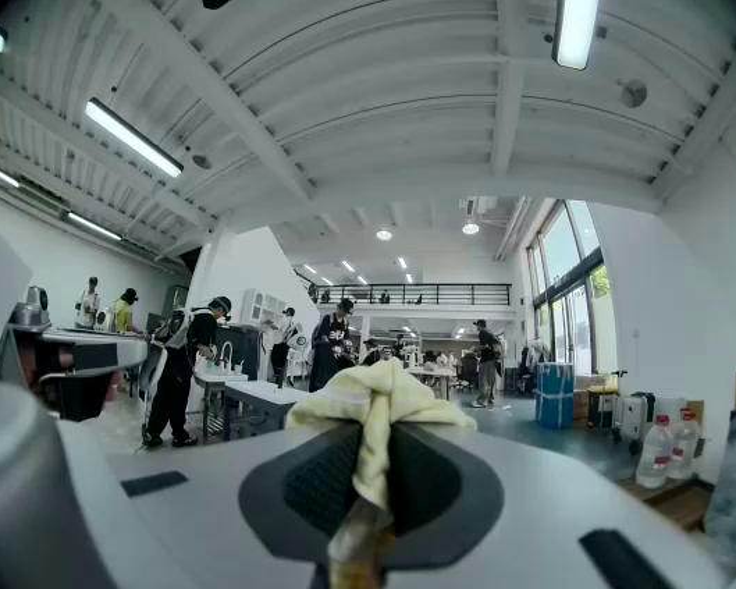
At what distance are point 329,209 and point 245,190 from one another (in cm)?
116.4

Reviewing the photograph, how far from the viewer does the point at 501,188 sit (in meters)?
1.646

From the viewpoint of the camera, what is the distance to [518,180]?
1.528 meters

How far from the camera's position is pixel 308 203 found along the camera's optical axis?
2.270 meters

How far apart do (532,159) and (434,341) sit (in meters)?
7.003

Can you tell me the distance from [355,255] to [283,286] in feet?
12.030

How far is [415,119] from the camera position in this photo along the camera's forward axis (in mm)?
1426

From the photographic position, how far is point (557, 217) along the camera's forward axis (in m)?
4.017

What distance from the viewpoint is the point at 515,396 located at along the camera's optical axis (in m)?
4.579

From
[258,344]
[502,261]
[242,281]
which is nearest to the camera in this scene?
[258,344]

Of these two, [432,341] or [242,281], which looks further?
[432,341]

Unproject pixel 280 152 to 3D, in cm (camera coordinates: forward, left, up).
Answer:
(177.3, 84.8, 137.7)

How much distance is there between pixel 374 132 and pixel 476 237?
262.82 inches

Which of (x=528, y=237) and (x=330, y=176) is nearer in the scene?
(x=330, y=176)

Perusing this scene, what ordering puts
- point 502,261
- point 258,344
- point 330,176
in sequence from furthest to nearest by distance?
point 502,261 → point 258,344 → point 330,176

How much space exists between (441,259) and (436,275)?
0.620m

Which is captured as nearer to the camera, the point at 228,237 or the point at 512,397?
the point at 228,237

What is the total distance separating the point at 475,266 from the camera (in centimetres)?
710.3

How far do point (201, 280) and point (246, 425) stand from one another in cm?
218.4

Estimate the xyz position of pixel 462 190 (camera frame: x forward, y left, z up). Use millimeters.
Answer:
(1776, -874, 992)

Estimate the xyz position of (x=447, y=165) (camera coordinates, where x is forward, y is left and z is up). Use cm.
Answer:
(179.3, -74.6, 125.7)

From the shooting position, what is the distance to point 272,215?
2.473m

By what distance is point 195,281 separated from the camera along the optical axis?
123.10 inches
